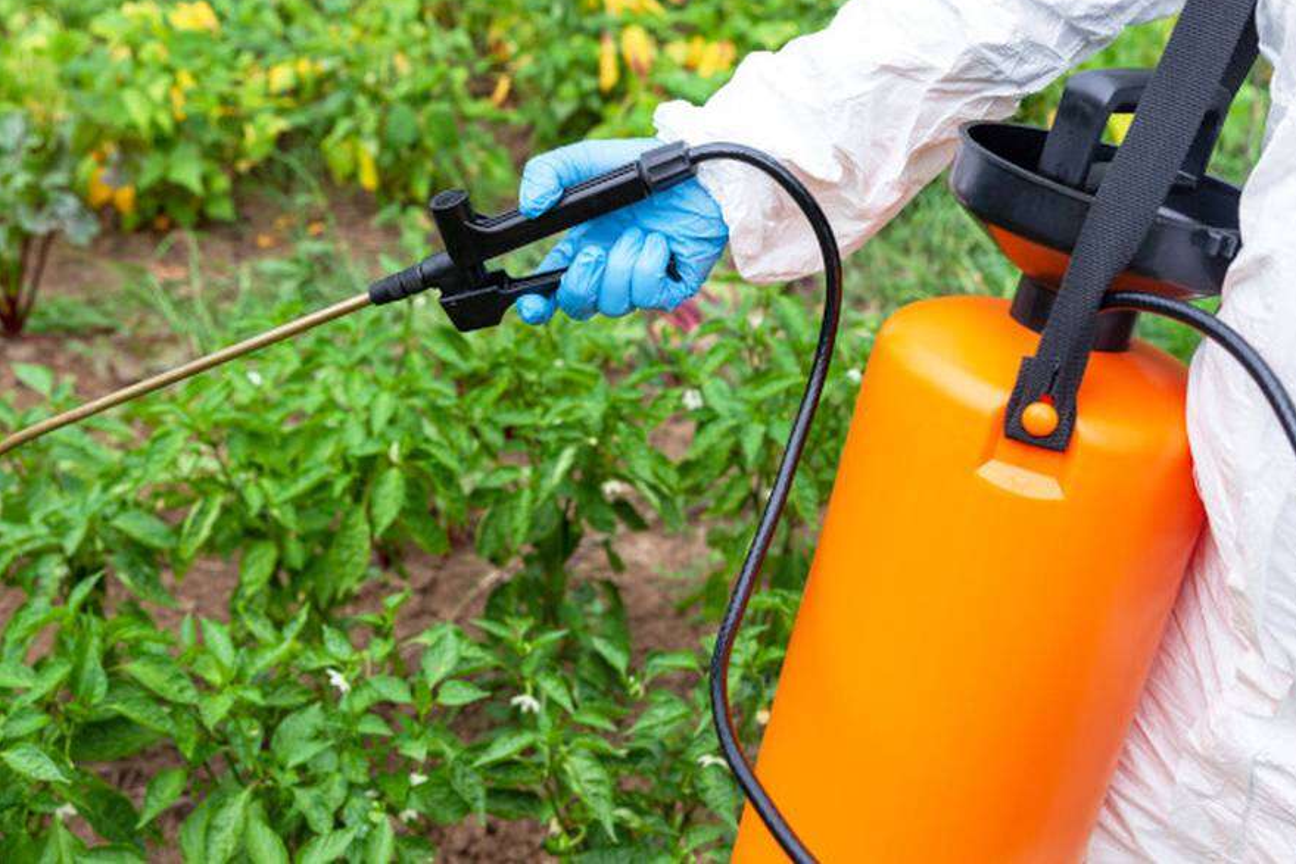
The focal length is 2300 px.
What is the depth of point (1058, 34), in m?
1.198
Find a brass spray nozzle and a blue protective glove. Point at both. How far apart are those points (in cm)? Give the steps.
Brass spray nozzle: at (134, 393), depth ≈ 126.6 cm
Blue protective glove: at (622, 237), depth ≈ 129.0 cm
Gap across the image ≈ 28.2 cm
Depth gap = 129.0 − 126.6 = 2.4 cm
Distance = √(gap across the image² + depth gap²) = √(28.2² + 2.4²) = 28.3 cm
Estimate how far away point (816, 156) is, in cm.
125.0
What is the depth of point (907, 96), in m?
1.228
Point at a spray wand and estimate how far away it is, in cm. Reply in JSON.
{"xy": [438, 271], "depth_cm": 125.4}
